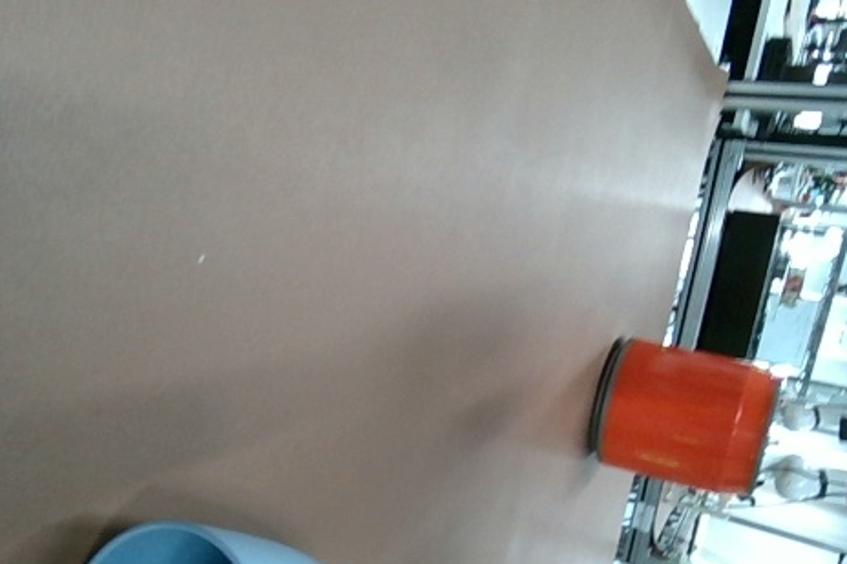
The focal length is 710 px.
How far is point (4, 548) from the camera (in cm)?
21.5
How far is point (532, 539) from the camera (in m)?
0.80
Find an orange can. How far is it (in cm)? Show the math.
Location: (679, 415)
Endpoints: (665, 479), (698, 352)
Apparent size = sqrt((698 - 665)^2 + (479 - 352)^2) = 131 px
Actual size ≈ 17.1 cm
Depth = focal length * actual size / apparent size = 710 * 17.1 / 131 = 92.7 cm
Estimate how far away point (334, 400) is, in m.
0.36
